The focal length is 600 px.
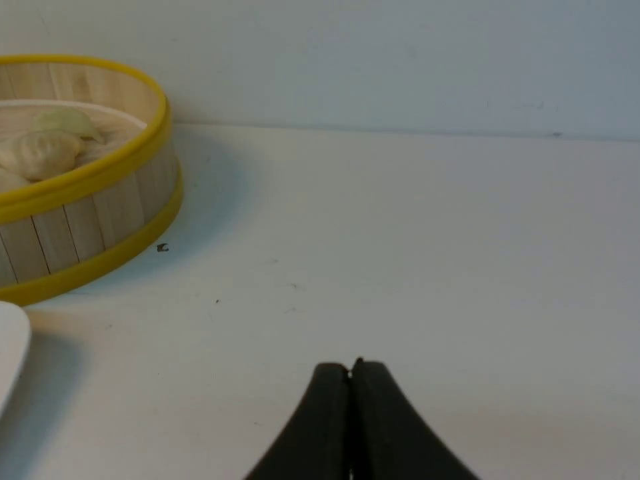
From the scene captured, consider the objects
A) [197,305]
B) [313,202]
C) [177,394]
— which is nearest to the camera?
[177,394]

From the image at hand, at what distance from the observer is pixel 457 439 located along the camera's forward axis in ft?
0.978

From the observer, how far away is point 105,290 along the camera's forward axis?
395mm

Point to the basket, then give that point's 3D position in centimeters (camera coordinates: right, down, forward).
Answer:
[45,233], at (-16.6, -0.4, 37.0)

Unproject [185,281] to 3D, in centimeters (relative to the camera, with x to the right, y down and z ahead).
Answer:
(-8.9, 2.7, 40.1)

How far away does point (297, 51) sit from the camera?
0.544 metres

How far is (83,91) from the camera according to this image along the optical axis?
0.546m

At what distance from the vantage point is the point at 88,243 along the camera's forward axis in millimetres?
392

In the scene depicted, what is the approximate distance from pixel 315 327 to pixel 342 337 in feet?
0.058

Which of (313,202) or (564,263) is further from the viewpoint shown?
(313,202)

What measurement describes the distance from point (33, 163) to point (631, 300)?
413mm

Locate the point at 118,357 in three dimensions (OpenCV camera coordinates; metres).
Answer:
(-0.115, 0.067, 0.346)

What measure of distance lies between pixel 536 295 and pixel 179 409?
0.750 feet

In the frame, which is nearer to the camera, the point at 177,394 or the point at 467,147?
the point at 177,394

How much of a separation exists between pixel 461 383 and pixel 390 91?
314 millimetres

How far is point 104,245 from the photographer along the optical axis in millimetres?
402

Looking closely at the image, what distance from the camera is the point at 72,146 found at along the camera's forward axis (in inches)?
18.35

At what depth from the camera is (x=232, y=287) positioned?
395 millimetres
